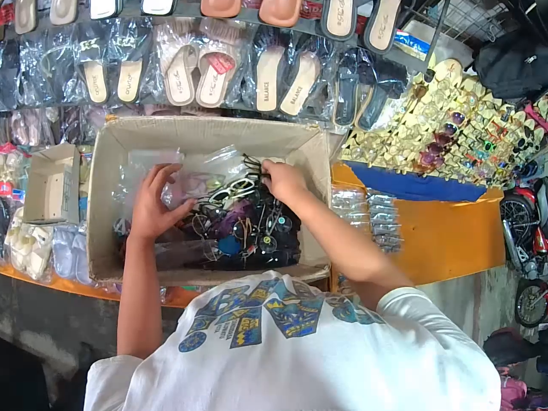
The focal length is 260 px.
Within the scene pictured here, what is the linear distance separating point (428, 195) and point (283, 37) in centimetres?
100.9

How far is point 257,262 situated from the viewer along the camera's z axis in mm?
661

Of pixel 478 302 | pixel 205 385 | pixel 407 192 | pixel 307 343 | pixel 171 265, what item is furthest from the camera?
pixel 478 302

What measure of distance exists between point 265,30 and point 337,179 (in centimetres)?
63.5

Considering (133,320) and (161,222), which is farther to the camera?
(161,222)

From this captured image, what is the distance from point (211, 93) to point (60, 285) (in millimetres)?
781

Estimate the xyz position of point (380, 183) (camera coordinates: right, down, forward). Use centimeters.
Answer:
(44.3, -8.6, 102.4)

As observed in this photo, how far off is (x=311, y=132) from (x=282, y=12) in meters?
0.307

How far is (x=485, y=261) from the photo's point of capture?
125.2cm

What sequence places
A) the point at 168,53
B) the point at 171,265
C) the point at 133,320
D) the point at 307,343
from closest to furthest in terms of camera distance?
the point at 307,343
the point at 133,320
the point at 168,53
the point at 171,265

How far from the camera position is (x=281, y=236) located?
694 mm

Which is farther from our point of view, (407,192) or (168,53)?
(407,192)

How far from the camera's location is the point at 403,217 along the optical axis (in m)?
1.027

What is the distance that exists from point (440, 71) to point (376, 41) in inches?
18.37

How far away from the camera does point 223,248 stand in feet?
2.168

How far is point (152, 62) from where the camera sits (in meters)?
0.445

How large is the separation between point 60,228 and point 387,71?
3.352 feet

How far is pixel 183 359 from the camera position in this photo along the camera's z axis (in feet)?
0.725

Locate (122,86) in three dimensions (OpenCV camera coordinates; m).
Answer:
(-0.333, -0.263, 0.466)

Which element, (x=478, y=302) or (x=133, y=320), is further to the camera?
(x=478, y=302)

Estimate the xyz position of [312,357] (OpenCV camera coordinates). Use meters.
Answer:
(0.035, 0.132, 0.198)

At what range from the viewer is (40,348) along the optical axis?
974 mm

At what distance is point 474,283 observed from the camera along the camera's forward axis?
1817mm
